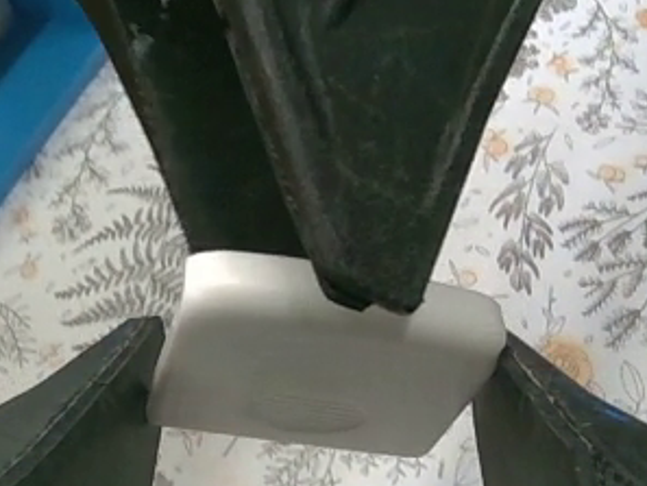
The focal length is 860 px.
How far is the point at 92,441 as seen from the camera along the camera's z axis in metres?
0.102

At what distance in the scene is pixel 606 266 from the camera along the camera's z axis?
0.412 metres

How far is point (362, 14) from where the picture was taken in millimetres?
106

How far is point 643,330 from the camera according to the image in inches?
15.29

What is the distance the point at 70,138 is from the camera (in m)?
0.525

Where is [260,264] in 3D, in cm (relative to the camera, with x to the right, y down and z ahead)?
(-0.8, 0.3, 11.5)

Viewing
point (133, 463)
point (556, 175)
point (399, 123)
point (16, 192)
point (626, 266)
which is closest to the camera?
point (399, 123)

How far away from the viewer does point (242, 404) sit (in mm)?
128

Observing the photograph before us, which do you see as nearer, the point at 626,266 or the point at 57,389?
the point at 57,389

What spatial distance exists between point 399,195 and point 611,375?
1.007ft

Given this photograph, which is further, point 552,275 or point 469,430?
point 552,275

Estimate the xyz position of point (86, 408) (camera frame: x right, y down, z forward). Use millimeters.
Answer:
(-28, 20, 101)

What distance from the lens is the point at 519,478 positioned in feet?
0.366

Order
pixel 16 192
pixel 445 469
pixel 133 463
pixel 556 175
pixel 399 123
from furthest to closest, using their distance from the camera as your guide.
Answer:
pixel 16 192
pixel 556 175
pixel 445 469
pixel 133 463
pixel 399 123

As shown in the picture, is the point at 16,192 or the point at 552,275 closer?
the point at 552,275

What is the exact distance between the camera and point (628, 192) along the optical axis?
0.437 m

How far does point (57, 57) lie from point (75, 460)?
1.653 ft

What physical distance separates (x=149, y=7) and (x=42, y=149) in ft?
1.342

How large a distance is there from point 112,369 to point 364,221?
0.042 metres

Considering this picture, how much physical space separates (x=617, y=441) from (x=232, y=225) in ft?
0.215

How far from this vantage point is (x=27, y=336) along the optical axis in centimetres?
43.9

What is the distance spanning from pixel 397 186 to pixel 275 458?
0.295 m

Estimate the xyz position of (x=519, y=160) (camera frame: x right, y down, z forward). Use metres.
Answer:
(0.106, -0.045, 0.461)
